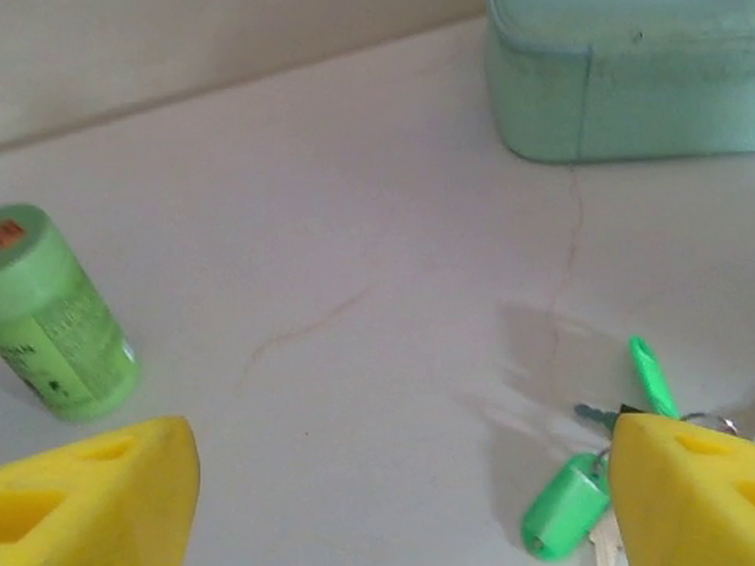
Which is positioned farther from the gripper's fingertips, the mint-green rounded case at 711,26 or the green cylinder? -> mint-green rounded case
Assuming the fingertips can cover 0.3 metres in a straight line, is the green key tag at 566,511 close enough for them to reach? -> Yes.
